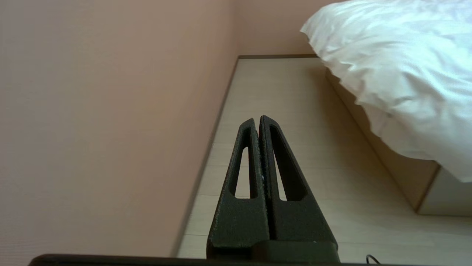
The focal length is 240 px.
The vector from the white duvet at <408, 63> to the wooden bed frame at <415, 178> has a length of forty-seven centimetres.
